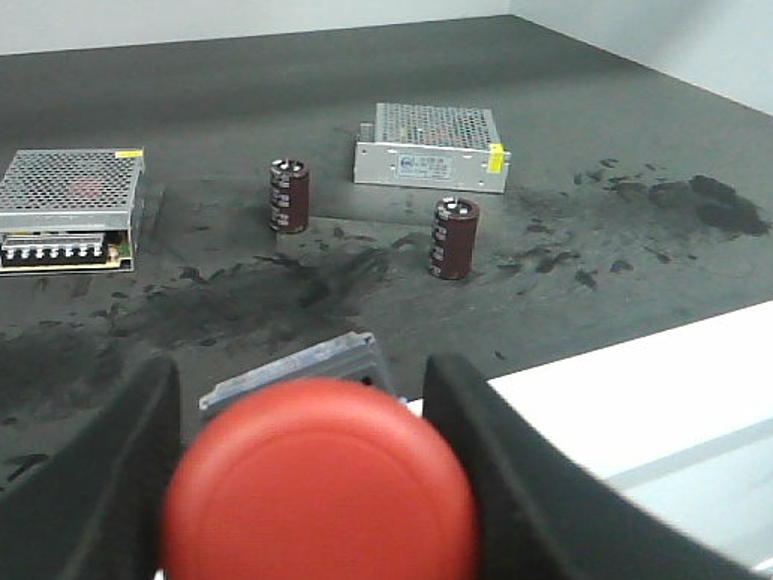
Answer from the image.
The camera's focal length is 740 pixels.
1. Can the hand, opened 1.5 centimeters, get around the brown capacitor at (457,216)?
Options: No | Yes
No
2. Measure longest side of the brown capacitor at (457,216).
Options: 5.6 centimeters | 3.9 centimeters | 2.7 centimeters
5.6 centimeters
